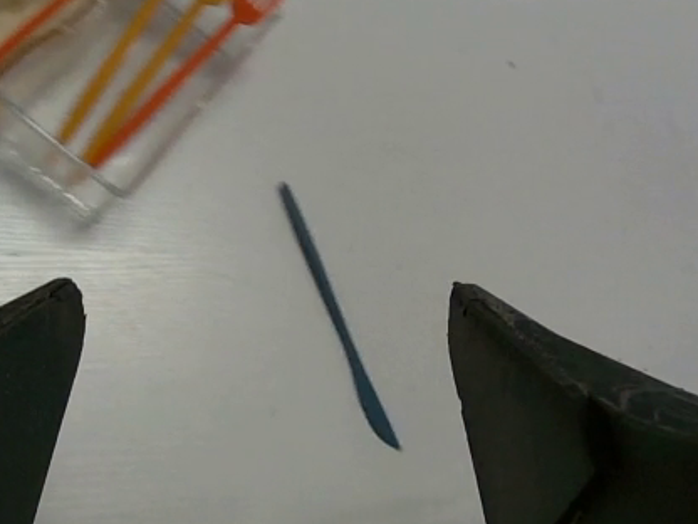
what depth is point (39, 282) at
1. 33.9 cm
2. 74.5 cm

1. 33.9 cm

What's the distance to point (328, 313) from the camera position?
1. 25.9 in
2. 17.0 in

2. 17.0 in

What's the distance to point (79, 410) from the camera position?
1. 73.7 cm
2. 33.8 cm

2. 33.8 cm

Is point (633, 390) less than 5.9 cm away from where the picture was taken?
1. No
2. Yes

1. No

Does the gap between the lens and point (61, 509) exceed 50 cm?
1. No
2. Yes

1. No

